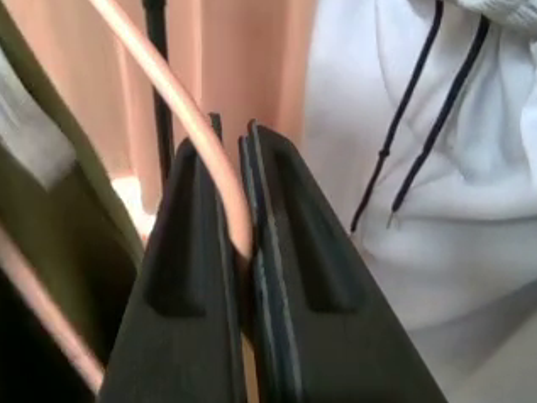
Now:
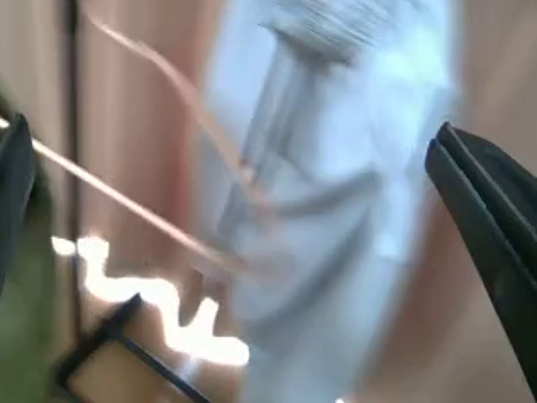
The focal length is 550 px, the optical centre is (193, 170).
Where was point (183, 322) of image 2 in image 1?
hidden
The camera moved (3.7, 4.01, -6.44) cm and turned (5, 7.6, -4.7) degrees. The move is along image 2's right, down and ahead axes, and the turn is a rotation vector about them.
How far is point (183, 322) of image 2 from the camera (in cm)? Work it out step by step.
In image 1: hidden, so can't triangulate
Depth by eye: about 119.6 cm
